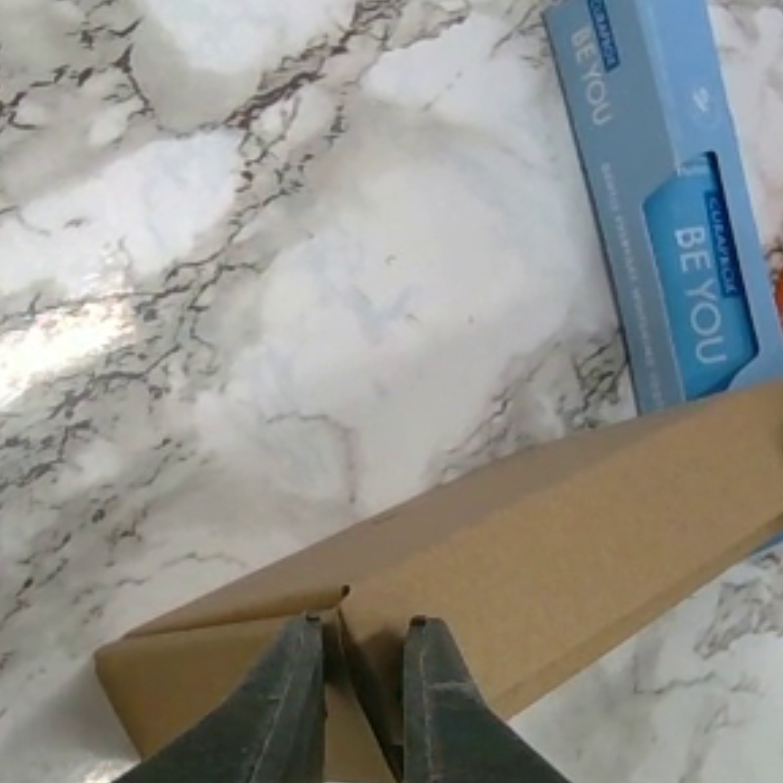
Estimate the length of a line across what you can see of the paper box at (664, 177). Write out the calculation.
True size ≈ 4.6 cm
Edges: (592, 195), (740, 160)
Apparent size = √((740 − 592)² + (195 − 160)²) = 152 px
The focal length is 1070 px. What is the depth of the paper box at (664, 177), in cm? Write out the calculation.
Distance = focal length × true size / apparent size = 1070 × 4.6 / 152 = 32.4 cm
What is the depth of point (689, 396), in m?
0.31
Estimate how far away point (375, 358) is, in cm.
26.1
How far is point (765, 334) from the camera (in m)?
0.32
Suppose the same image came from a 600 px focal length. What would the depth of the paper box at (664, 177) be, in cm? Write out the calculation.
Distance = focal length × true size / apparent size = 600 × 4.6 / 152 = 18.2 cm
